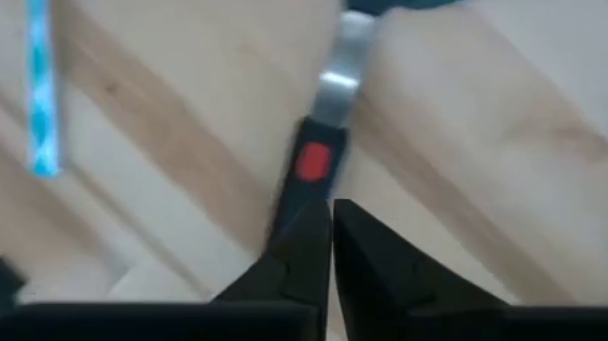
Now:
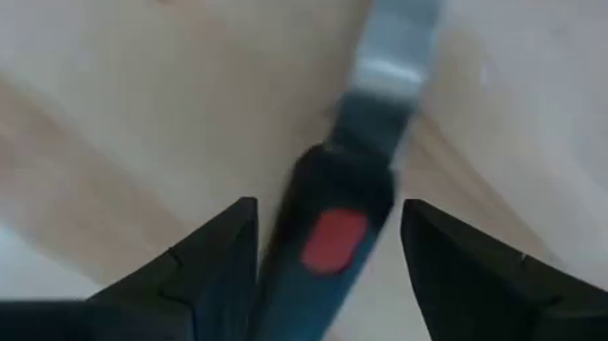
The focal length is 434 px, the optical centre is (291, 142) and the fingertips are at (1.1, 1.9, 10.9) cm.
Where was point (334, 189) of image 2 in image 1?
[314, 134]
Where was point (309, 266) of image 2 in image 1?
[303, 178]
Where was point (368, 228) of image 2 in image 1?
[331, 156]
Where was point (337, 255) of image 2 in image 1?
[316, 168]
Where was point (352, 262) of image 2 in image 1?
[325, 174]
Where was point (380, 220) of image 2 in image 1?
[339, 152]
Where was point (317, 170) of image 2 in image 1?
[305, 125]
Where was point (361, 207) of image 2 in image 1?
[326, 144]
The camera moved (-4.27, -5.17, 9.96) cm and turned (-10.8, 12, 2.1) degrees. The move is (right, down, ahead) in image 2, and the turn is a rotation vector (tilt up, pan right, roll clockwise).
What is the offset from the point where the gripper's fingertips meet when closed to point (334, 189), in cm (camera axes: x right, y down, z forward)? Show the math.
Match in image 1: (314, 134)
Lens distortion: small
Without the rotation = (314, 134) rotated by (10.8, -12, -2.1) degrees = (220, 51)
Shift in y = 51 - 189 = -138 px
Pixels from centre = 51 - 142 = -91 px
Depth = (focal length · move down - pixels from centre · move ahead) / shift = (434 · (-5.17) - (-91) · 9.96) / (-138) = (-2243.78 - (-906.36)) / (-138) = -1337.42 / (-138) = 9.7 cm
Right of the camera = (x - centre x) · depth / focal length = (334 - 291) · 9.7 / 434 = 1.0 cm
Down from the camera = (y - centre y) · depth / focal length = (189 - 142) · 9.7 / 434 = 1.1 cm
Offset = (right, down, depth) - fingertips = (1.0, 1.1, 9.7) - (1.1, 1.9, 10.9) = (-0.1, -0.8, -1.2) cm
Would the fingertips close on that exact spot? maybe
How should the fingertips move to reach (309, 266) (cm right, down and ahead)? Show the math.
Match in image 1: (303, 178)
Lens distortion: small
Without the rotation = (303, 178) rotated by (10.8, -12, -2.1) degrees = (211, 97)
Shift in y = 97 - 266 = -169 px
Pixels from centre = 97 - 142 = -45 px
Depth = (focal length · move down - pixels from centre · move ahead) / shift = (434 · (-5.17) - (-45) · 9.96) / (-169) = (-2243.78 - (-448.2)) / (-169) = -1795.58 / (-169) = 10.6 cm
Right of the camera = (x - centre x) · depth / focal length = (309 - 291) · 10.6 / 434 = 0.4 cm
Down from the camera = (y - centre y) · depth / focal length = (266 - 142) · 10.6 / 434 = 3.0 cm
Offset = (right, down, depth) - fingertips = (0.4, 3.0, 10.6) - (1.1, 1.9, 10.9) = (-0.7, 1.1, -0.3) cm
Would the fingertips close on that exact spot? maybe
